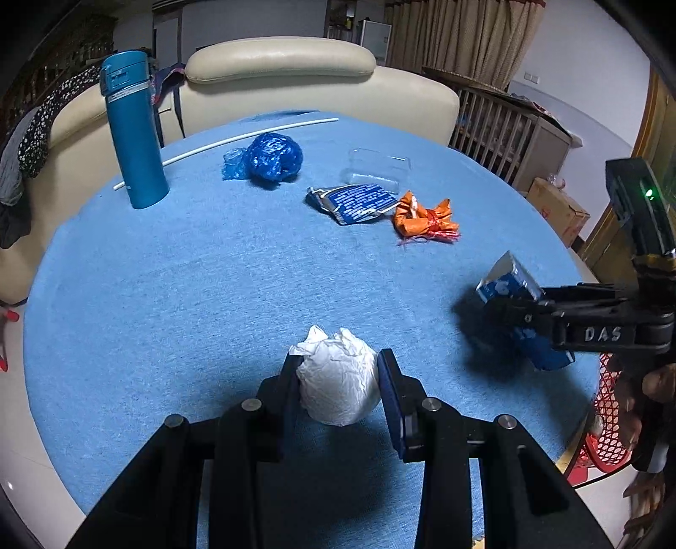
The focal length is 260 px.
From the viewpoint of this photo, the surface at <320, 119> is 58 cm away.
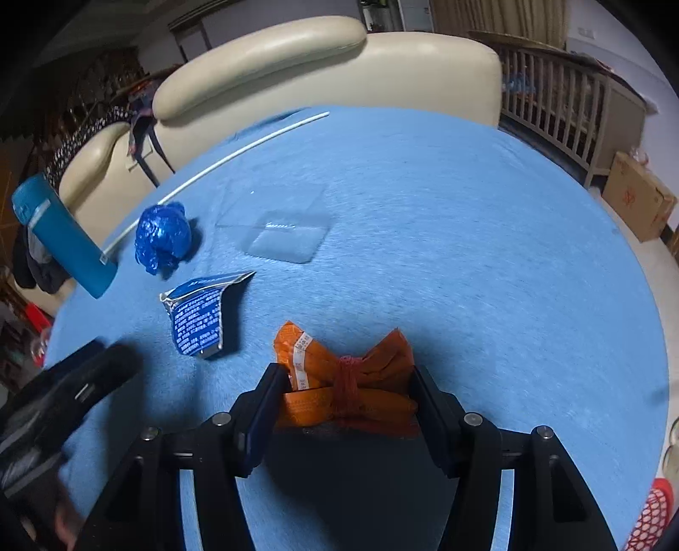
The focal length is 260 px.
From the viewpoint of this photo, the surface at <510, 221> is 19 cm away.
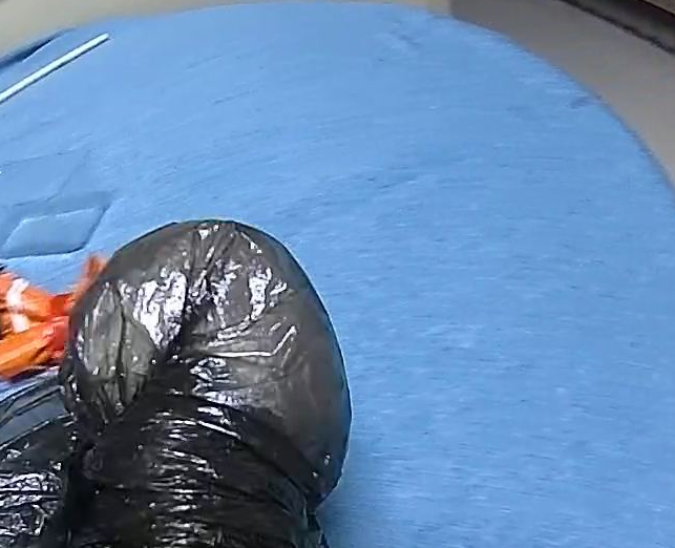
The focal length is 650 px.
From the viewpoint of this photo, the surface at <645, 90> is 166 cm away.
